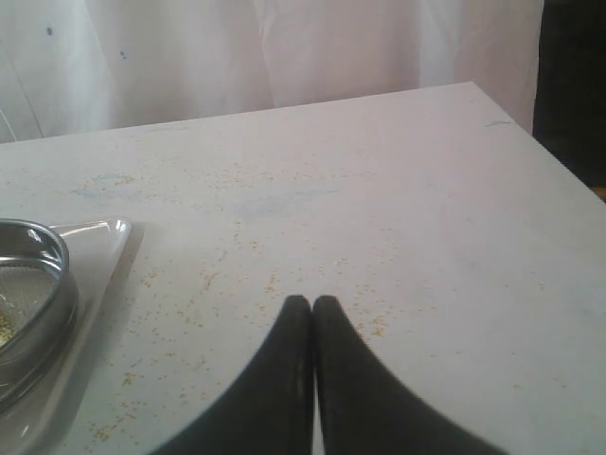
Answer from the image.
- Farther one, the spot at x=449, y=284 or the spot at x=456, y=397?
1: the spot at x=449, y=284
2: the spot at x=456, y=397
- 1
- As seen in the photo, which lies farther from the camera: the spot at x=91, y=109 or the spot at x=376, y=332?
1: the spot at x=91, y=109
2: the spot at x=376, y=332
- 1
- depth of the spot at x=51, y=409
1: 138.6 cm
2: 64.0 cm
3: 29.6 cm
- 3
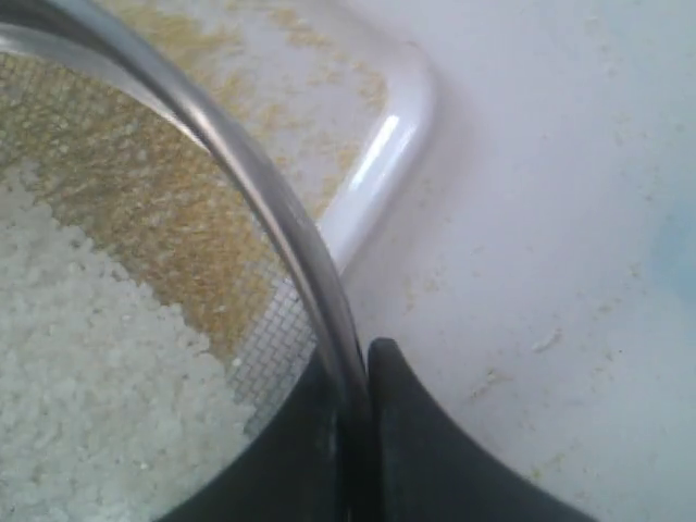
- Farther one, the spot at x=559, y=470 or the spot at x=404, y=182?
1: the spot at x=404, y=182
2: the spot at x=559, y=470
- 2
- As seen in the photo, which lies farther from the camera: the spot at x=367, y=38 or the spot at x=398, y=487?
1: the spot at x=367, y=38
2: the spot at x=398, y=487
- 1
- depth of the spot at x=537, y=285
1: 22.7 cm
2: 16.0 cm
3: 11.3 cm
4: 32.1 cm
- 1
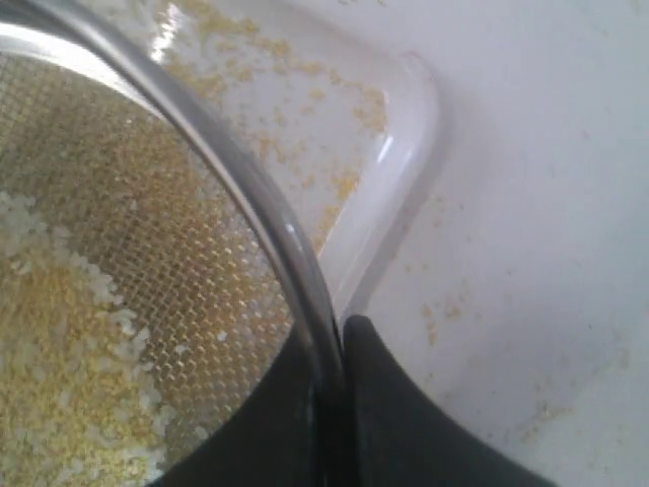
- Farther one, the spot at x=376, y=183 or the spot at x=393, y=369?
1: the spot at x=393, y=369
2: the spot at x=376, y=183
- 2
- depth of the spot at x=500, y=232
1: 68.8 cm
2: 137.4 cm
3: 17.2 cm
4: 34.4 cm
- 3
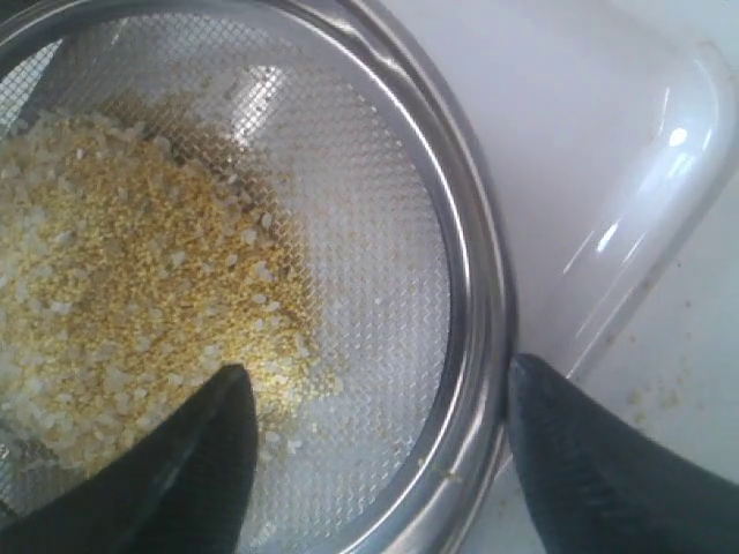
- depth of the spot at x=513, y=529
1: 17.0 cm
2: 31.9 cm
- 1
